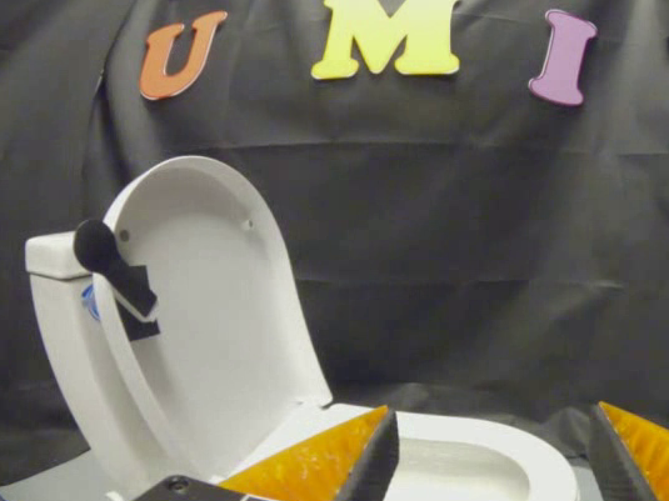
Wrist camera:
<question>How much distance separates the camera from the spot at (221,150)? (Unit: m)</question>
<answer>around 1.115 m</answer>
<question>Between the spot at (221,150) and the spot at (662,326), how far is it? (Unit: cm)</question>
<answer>around 132.7 cm</answer>
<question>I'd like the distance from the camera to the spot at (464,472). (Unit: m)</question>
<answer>around 0.471 m</answer>
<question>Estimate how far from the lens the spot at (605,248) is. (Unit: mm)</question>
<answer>around 859 mm</answer>
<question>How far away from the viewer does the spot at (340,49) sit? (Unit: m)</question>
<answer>around 0.967 m</answer>
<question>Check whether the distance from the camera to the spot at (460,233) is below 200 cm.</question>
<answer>yep</answer>
